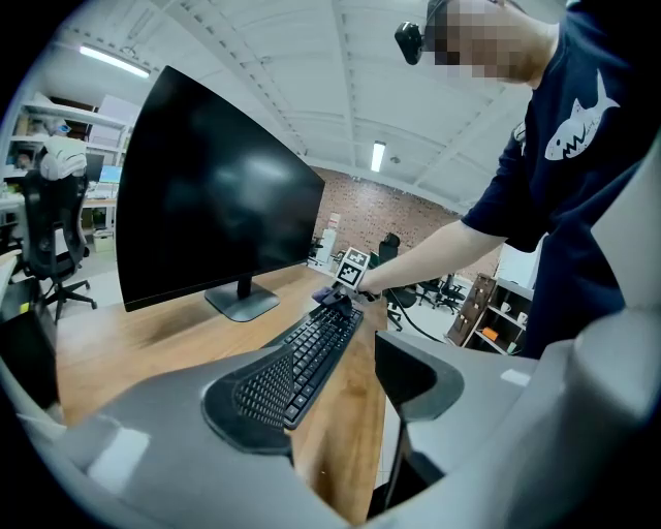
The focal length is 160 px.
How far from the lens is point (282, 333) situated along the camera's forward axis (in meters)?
0.340

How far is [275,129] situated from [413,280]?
170.00 inches

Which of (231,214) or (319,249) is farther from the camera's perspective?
(319,249)

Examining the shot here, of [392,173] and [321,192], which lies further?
[392,173]

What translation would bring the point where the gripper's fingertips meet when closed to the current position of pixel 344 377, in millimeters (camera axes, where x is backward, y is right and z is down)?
(-172, 19, 194)

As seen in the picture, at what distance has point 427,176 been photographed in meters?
2.934

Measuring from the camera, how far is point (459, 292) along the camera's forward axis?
3310 mm

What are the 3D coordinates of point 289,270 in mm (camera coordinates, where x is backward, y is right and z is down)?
(-797, -219, 52)

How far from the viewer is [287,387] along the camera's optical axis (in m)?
0.091

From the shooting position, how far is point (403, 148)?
2.501 meters

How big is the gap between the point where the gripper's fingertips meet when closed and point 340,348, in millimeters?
287

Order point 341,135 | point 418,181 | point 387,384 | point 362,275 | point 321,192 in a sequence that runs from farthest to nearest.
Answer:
1. point 418,181
2. point 341,135
3. point 321,192
4. point 362,275
5. point 387,384

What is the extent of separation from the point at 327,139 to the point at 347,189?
135.9 cm

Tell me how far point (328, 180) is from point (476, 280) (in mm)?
3989

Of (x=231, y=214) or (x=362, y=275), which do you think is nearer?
(x=231, y=214)

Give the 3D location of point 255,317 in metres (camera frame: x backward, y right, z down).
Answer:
(-0.381, -0.204, 0.155)

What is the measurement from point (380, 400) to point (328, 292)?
1.039 ft

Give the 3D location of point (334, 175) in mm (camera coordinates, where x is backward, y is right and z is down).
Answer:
(-4004, 67, -2360)

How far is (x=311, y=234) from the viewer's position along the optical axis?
0.660 m

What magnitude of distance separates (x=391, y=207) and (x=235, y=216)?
4216mm

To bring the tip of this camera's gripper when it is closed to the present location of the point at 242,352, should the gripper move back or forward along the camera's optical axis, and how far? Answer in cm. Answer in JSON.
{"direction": "forward", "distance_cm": 15.8}

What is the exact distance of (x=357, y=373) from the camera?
30.1 cm

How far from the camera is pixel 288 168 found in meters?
0.389

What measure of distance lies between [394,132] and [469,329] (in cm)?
304.3

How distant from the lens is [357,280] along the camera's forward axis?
0.397 meters

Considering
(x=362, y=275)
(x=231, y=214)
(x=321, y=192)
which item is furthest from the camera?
(x=321, y=192)

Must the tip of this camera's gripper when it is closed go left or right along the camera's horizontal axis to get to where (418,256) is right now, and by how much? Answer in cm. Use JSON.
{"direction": "right", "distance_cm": 19.8}
